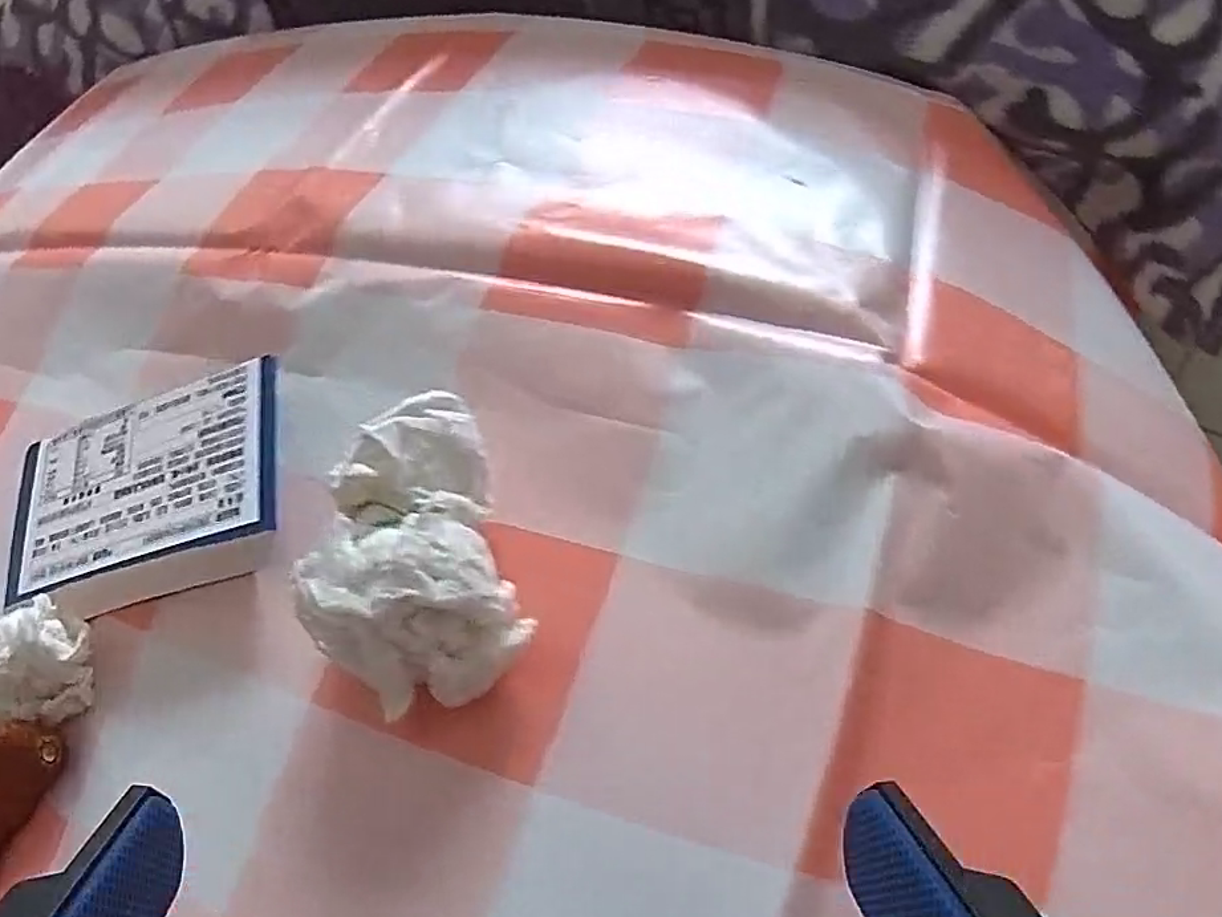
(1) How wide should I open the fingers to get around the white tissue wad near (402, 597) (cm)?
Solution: Somewhere near 4.1 cm.
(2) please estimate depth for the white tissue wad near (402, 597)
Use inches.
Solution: Close to 6.2 in.
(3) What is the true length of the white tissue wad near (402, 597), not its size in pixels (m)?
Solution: Best guess, 0.060 m.
